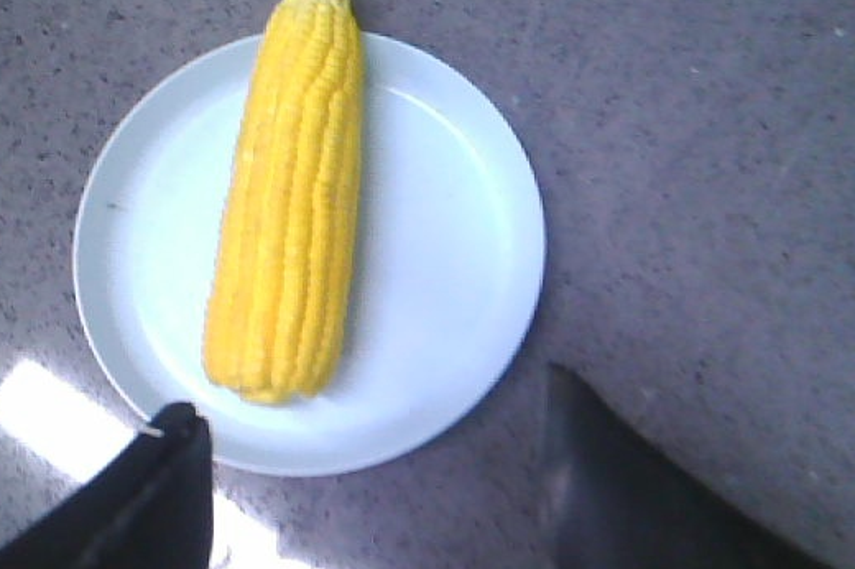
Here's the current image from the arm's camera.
Hey, the gripper's getting a bit close to the corn — which way should it scoot sideways to back off?
right

Horizontally, is the gripper to the left or right of the plate seen at [452, 221] in the frame?
left

quick one: in the image, would the corn go down or up to get to the plate seen at [452, 221]?
up

